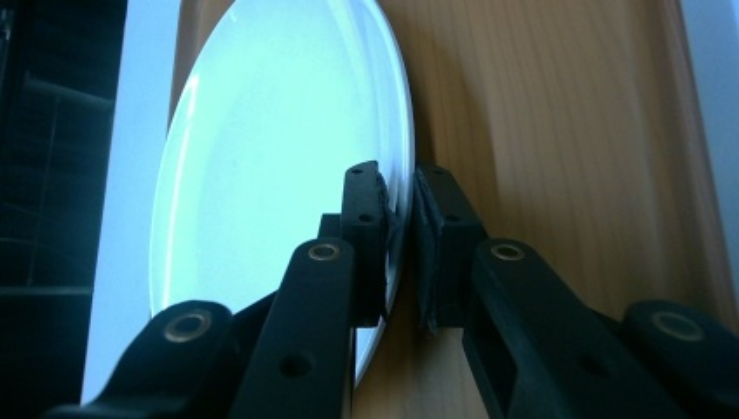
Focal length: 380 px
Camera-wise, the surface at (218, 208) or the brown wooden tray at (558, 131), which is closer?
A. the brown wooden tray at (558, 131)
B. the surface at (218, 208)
A
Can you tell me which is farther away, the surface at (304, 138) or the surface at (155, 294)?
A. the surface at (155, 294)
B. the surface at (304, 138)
A
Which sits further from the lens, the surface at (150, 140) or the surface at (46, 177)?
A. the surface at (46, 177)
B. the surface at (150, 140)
A
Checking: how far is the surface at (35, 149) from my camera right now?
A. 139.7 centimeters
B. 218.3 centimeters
A
